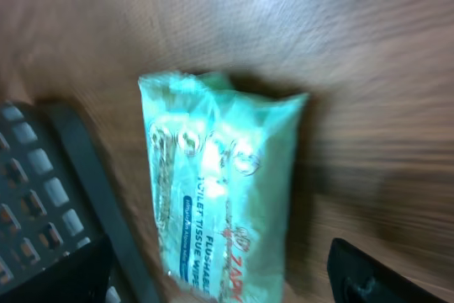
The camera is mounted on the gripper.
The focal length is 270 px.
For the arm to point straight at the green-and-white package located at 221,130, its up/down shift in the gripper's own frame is 3.4 centimetres up.
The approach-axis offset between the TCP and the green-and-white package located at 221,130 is 2.7 centimetres.
